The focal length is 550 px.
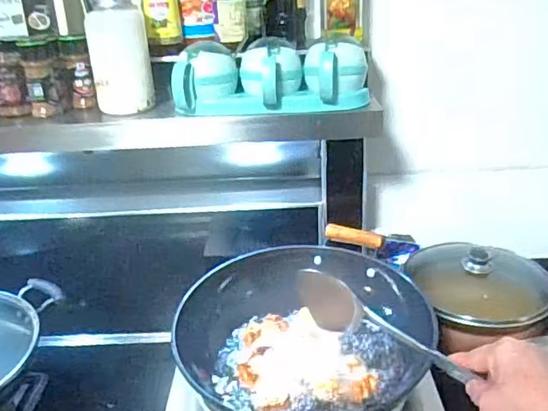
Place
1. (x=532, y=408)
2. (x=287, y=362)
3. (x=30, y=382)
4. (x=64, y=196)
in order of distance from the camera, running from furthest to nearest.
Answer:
(x=64, y=196) > (x=30, y=382) > (x=287, y=362) > (x=532, y=408)

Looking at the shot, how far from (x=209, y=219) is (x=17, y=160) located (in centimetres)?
43.2

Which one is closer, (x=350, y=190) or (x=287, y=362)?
(x=287, y=362)

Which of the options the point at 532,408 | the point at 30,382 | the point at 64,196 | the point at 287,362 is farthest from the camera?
the point at 64,196

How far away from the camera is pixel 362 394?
0.694 meters

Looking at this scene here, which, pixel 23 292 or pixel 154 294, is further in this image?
pixel 154 294

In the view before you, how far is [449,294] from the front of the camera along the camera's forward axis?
0.930 metres

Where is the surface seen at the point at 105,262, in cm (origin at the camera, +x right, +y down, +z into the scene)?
(-34.2, 11.5, 110.6)

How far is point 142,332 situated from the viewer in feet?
3.580

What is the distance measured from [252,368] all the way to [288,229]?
1.243 ft

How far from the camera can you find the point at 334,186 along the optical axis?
92.0 centimetres

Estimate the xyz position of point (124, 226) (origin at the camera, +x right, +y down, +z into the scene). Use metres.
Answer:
(-0.299, 0.042, 1.096)

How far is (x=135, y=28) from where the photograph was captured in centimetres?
72.6

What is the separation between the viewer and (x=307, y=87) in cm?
76.8

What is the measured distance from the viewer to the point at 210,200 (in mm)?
1128

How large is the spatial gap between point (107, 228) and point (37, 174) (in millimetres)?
215

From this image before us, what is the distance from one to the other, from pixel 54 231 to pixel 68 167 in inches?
6.54

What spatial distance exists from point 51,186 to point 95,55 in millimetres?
544

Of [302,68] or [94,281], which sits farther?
[94,281]

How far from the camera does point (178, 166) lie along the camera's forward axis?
3.645 feet

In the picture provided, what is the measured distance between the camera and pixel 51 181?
1.190 meters

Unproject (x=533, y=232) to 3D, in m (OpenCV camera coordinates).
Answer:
(0.617, 0.065, 1.301)

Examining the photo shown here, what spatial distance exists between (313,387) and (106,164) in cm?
70.2
